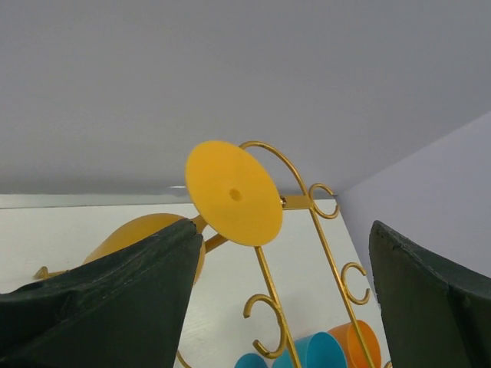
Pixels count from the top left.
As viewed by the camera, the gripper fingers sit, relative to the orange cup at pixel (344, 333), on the left.
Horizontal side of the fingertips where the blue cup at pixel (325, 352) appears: right
